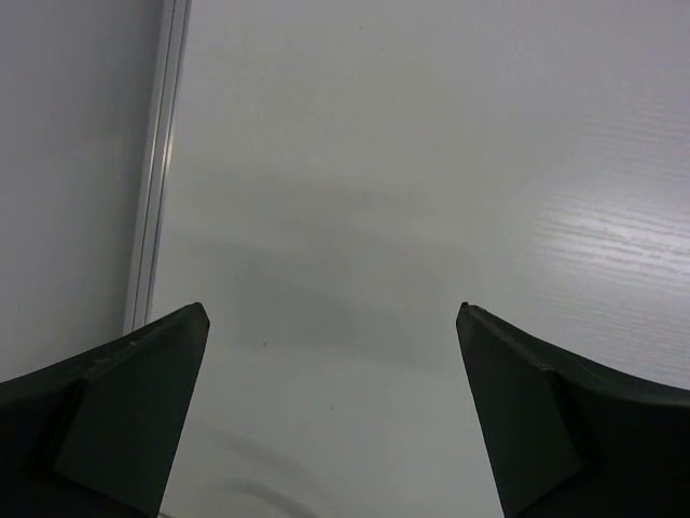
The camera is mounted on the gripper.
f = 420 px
<question>closest to cam between the spot at pixel (128,368) and the spot at pixel (540,308)?
Options: the spot at pixel (128,368) | the spot at pixel (540,308)</question>
<answer>the spot at pixel (128,368)</answer>
<question>How far back from the lens is the spot at pixel (603,397)?
Options: 4.1 inches | 6.6 inches | 2.5 inches | 1.6 inches</question>
<answer>2.5 inches</answer>
<question>The spot at pixel (262,233) vs the spot at pixel (612,125): is the first one nearer the camera?
Options: Yes | No</question>
<answer>No</answer>
<question>Depth check: which is nearer the camera, the spot at pixel (541,193) or the spot at pixel (499,344)?
Options: the spot at pixel (499,344) | the spot at pixel (541,193)</question>
<answer>the spot at pixel (499,344)</answer>
<question>Between the spot at pixel (499,344) and the spot at pixel (612,125), how far is it?
Options: 8.3 inches | 5.3 inches | 13.0 inches</question>
<answer>8.3 inches</answer>
<question>The spot at pixel (541,193) is how far from the spot at pixel (128,368)?
Options: 6.6 inches | 9.7 inches</question>
<answer>9.7 inches</answer>
